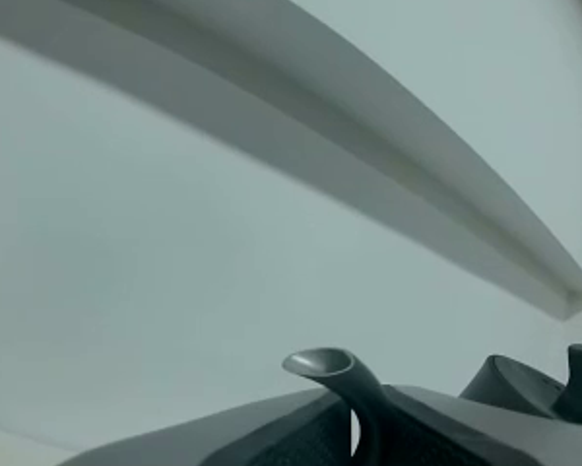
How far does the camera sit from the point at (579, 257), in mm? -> 643
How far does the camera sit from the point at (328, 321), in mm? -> 531
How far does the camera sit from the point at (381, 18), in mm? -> 364
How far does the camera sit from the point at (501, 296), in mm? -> 726
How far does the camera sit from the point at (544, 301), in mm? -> 837
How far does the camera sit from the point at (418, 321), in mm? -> 606
